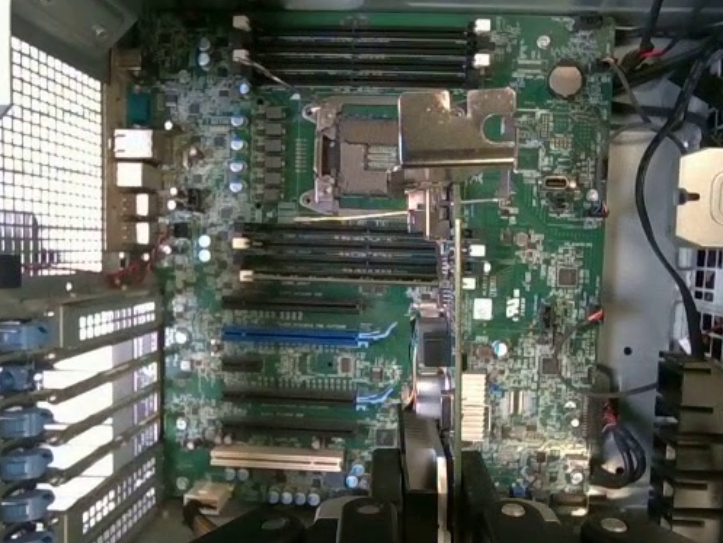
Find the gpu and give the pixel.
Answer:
(447,403)

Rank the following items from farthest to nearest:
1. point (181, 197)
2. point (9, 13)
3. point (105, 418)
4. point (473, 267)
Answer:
point (181, 197) → point (473, 267) → point (105, 418) → point (9, 13)

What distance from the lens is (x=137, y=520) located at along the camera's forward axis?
353 mm

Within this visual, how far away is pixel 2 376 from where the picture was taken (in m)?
0.263

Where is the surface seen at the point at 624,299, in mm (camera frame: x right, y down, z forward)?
(173, 18, 367)

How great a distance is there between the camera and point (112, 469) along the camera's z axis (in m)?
0.325

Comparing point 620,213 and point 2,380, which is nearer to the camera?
point 2,380

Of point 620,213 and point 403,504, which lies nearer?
point 403,504

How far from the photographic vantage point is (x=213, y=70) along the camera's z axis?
0.375 m

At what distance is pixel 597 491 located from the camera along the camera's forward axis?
36.4 cm

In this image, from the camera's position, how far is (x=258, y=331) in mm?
369

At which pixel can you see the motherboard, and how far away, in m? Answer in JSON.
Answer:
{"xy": [538, 272], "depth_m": 0.359}

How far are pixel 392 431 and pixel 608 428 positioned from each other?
0.139 m

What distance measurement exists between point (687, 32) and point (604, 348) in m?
0.204

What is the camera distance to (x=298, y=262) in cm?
37.1

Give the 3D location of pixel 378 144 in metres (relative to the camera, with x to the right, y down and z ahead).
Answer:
(0.011, -0.079, 0.364)

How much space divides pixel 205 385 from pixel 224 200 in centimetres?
12.3

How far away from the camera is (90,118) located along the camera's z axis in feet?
1.092

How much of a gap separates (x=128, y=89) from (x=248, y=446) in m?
0.243
